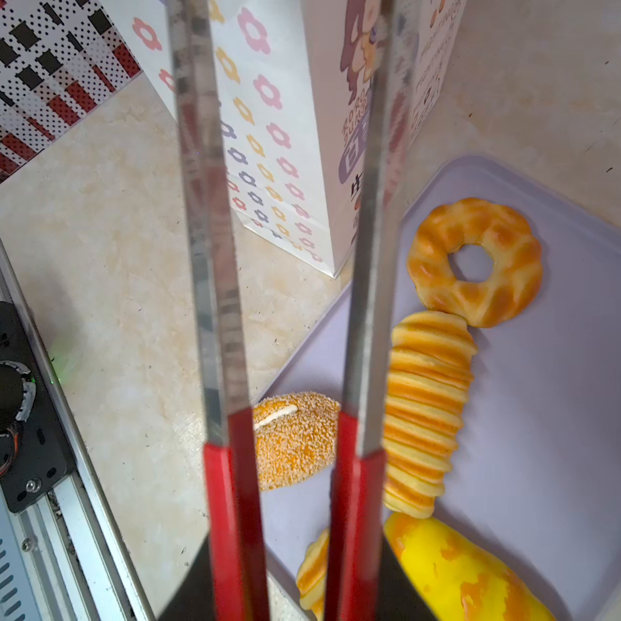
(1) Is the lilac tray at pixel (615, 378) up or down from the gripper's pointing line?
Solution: Down.
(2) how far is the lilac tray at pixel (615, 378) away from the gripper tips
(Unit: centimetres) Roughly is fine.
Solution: Approximately 31 centimeters.
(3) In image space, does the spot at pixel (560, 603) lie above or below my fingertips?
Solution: Below.
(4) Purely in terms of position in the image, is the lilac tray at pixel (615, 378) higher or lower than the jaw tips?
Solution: Higher.
